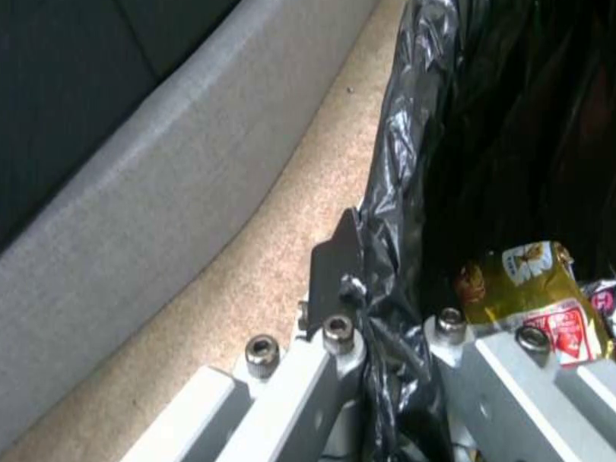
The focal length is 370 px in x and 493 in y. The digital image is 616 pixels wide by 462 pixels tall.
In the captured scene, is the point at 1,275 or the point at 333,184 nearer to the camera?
the point at 1,275

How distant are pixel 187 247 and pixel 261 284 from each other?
0.308 feet

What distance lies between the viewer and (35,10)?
0.299 m

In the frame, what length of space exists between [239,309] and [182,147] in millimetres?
155

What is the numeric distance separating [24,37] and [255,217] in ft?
0.919

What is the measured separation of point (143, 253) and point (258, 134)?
17.6 cm

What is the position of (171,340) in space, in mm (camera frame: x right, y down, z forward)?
(-165, 99, 449)

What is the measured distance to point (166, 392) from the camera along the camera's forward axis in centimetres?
42.0

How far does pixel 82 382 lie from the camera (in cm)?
44.9

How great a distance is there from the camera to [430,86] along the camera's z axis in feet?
0.429

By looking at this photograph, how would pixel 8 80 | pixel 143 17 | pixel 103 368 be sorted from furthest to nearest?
pixel 103 368
pixel 143 17
pixel 8 80

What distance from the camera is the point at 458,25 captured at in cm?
14.1

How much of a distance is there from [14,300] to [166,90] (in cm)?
21.1

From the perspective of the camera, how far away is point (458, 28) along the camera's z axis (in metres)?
0.141

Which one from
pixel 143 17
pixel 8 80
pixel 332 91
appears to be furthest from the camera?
pixel 332 91

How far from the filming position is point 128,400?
0.425 metres

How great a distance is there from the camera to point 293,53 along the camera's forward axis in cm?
49.9

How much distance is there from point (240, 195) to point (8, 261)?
9.42 inches

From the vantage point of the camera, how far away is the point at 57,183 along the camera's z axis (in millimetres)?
351

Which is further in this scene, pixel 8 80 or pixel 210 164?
pixel 210 164

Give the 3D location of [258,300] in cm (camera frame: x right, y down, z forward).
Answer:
(-5.9, 6.3, 44.7)

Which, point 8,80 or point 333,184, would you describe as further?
point 333,184

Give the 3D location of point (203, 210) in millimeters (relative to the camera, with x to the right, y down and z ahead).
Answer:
(-124, -18, 443)
